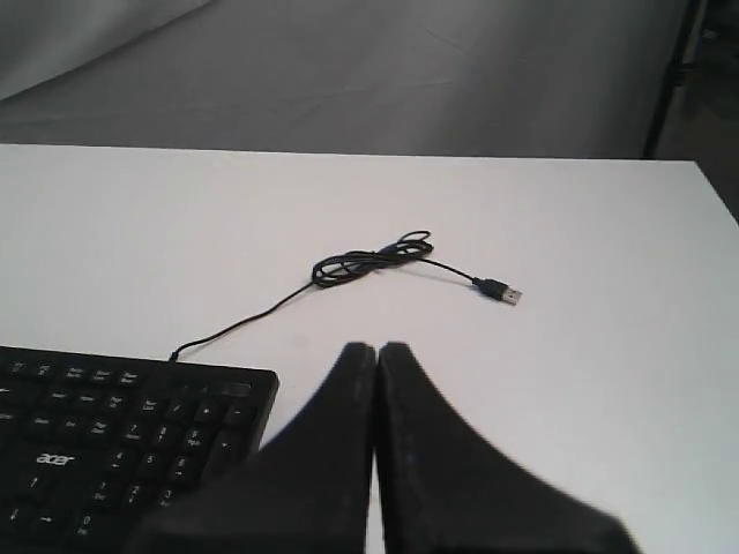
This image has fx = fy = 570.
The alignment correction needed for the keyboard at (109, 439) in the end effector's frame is 157 mm to the left and 154 mm down.
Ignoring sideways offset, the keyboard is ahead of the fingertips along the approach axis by 189 mm.
